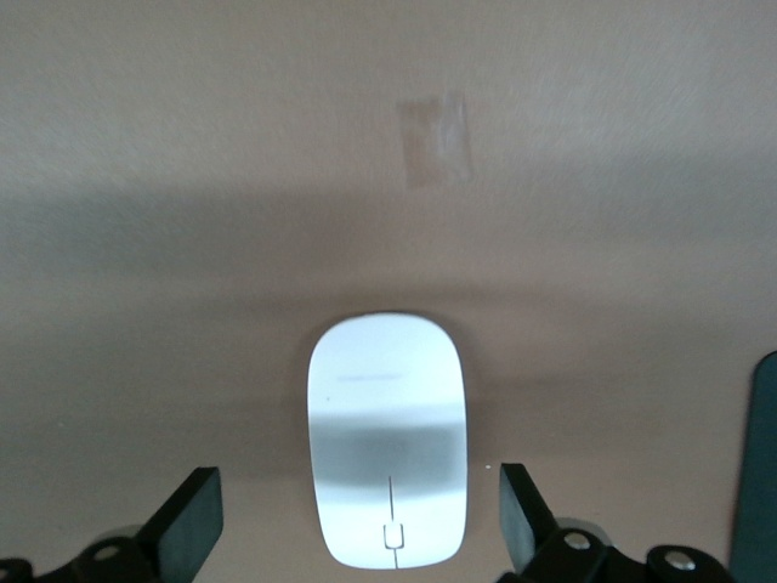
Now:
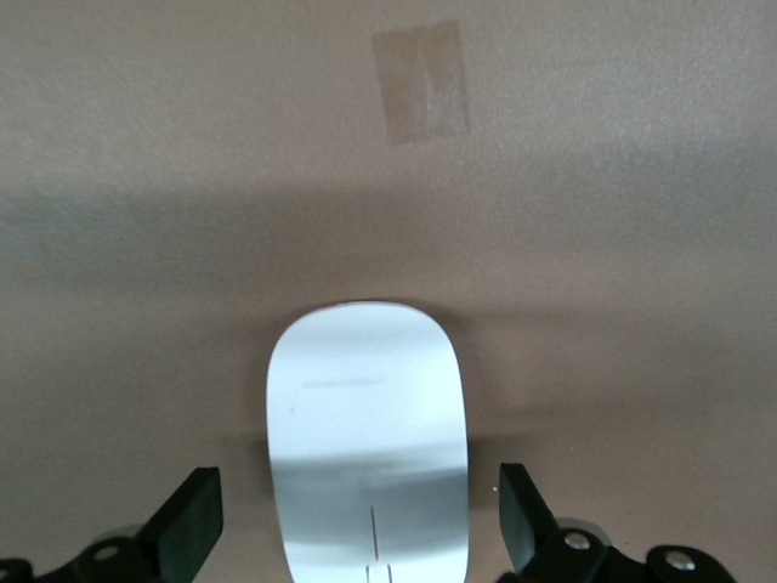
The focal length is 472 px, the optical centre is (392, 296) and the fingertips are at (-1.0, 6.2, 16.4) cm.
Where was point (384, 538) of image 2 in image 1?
[399, 491]
